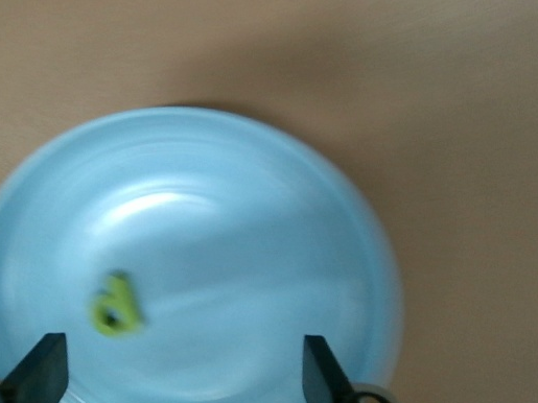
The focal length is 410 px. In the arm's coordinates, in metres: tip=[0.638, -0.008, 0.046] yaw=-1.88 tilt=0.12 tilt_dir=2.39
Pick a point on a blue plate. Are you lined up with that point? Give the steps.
Blue plate: at (250, 250)
Spot straight below the gripper: (195, 305)
Offset right in the image ~ 0.028 m
Offset up in the image ~ 0.030 m
Image right, in the arm's axes = (cos(yaw), sin(yaw)) = (cos(-1.88), sin(-1.88)) = (-0.304, -0.953)
Image up, in the arm's axes = (-sin(yaw), cos(yaw)) = (0.953, -0.304)
Move = offset right * image right + offset up * image up = 0.028 * (-0.304, -0.953) + 0.030 * (0.953, -0.304) = (0.020, -0.036) m
Goal = tip + move = (0.638, -0.008) + (0.020, -0.036) = (0.658, -0.044) m
Length of the move = sqrt(0.020**2 + (-0.036)**2) = 0.041 m
Lined up (within 0.02 m)? 0.041 >= 0.02, so no
